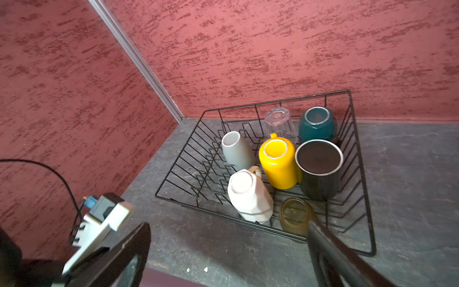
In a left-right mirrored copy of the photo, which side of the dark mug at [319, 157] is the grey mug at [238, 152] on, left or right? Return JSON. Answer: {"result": "right"}
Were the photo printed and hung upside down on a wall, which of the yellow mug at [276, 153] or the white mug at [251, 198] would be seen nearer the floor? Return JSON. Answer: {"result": "the yellow mug"}
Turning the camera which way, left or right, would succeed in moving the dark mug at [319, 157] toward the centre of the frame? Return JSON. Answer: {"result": "right"}
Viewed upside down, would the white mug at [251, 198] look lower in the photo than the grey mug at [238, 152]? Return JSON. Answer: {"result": "no"}
